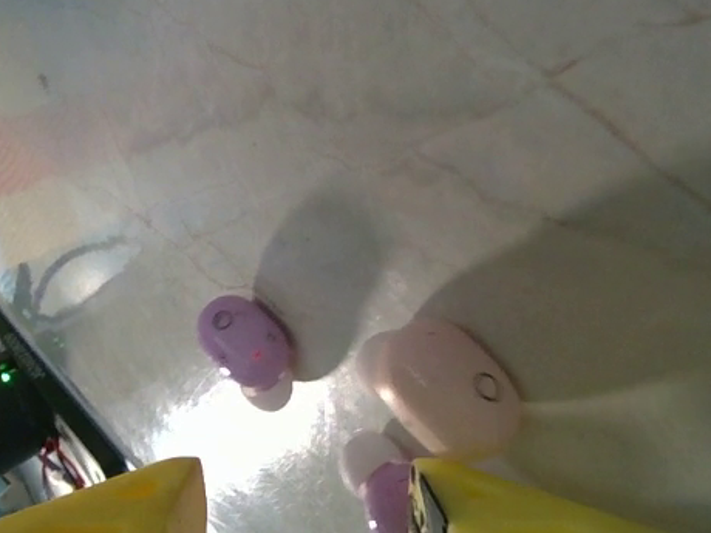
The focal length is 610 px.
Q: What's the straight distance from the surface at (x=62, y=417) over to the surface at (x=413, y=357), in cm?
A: Roughly 28.0 centimetres.
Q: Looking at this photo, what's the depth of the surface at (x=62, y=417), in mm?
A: Roughly 311 millimetres.
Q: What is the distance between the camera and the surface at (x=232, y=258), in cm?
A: Roughly 13.1 centimetres.
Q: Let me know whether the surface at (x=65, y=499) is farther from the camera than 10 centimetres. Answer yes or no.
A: No.
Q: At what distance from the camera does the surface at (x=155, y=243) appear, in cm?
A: Roughly 15.6 centimetres.
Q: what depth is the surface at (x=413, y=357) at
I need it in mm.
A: Roughly 94 millimetres.
